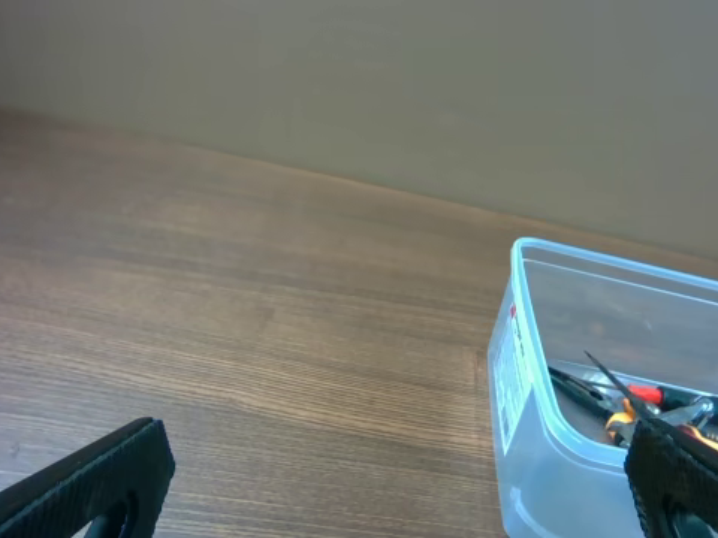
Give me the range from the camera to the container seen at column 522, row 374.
~25.0 cm.
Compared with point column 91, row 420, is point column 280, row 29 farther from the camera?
Yes.
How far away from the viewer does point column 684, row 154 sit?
~54.3 cm.
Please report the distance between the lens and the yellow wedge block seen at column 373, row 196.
No yellow wedge block in view.
